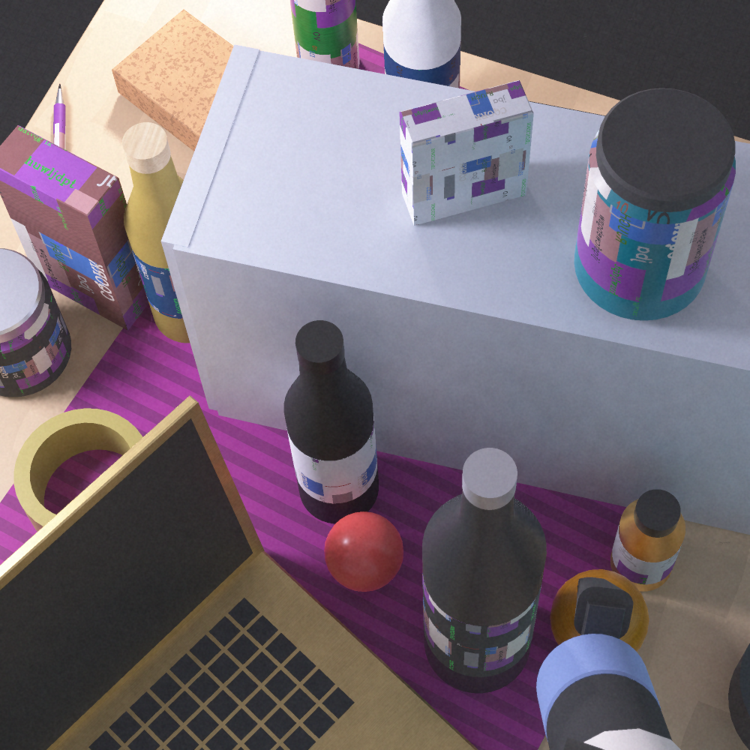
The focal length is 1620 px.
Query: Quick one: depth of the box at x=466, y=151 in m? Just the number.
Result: 0.972
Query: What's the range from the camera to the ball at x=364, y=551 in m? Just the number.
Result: 1.131
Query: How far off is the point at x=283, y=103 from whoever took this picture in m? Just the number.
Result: 1.075
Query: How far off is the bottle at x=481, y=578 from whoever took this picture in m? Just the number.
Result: 0.958
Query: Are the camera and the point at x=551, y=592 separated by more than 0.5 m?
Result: yes
